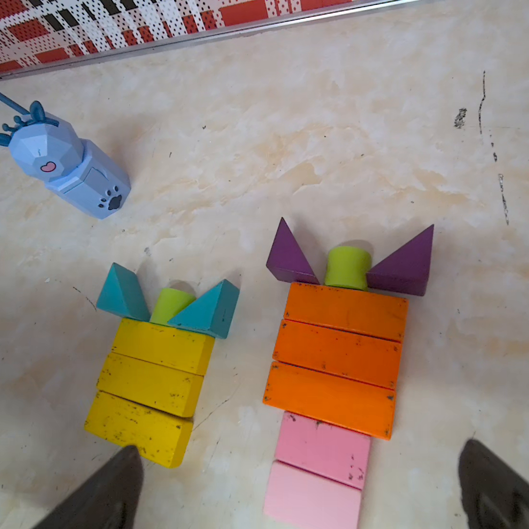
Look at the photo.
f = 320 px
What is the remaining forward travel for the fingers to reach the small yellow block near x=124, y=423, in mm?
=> Around 118 millimeters.
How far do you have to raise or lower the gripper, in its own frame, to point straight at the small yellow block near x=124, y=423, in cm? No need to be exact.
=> Down by 12 centimeters.
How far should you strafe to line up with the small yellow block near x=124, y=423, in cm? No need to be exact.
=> Left by 14 centimeters.
